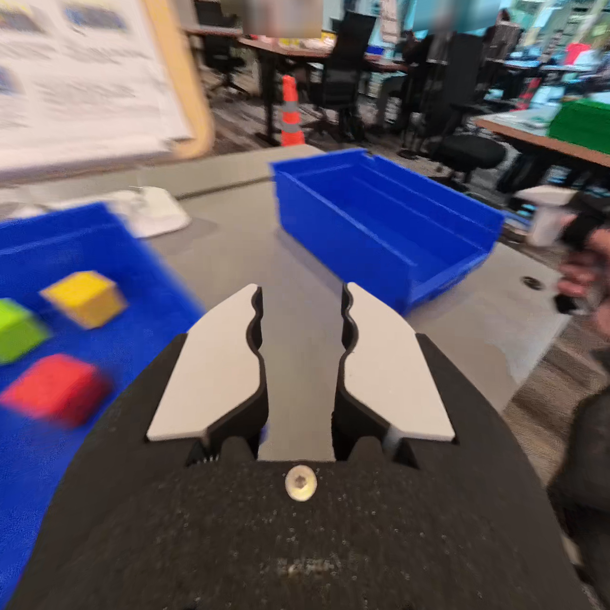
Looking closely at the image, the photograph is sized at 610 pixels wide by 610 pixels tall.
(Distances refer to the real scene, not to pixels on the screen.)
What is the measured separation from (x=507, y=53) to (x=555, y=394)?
3968mm

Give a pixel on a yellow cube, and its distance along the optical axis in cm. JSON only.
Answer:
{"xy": [84, 297], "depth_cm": 26.4}

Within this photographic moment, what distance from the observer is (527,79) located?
4.252 m

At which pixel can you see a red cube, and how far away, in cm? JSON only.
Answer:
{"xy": [49, 389], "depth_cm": 20.0}

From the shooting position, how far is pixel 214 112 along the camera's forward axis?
11.202 ft

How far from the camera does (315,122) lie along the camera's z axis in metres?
2.926

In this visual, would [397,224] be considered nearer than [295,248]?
No

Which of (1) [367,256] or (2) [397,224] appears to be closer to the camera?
(1) [367,256]

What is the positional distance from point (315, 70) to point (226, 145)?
3.836 ft

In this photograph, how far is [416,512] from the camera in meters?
0.045

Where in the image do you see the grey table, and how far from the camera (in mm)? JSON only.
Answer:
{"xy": [237, 264], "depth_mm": 388}

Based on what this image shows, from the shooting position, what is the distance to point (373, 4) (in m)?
4.967

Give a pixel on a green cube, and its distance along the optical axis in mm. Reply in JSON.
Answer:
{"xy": [16, 330], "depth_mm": 244}

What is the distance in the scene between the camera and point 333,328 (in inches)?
12.72

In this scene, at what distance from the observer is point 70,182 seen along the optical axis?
49.8cm

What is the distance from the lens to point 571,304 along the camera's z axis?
0.963ft

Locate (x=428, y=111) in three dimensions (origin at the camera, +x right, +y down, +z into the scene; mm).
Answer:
(1436, -2249, 2978)

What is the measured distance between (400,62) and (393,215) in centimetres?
359.9

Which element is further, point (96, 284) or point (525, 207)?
point (525, 207)

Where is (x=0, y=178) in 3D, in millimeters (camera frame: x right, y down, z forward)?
(-307, -128, 258)

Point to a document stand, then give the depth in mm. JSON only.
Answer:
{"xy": [99, 82], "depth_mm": 291}

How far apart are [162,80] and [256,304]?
392 millimetres
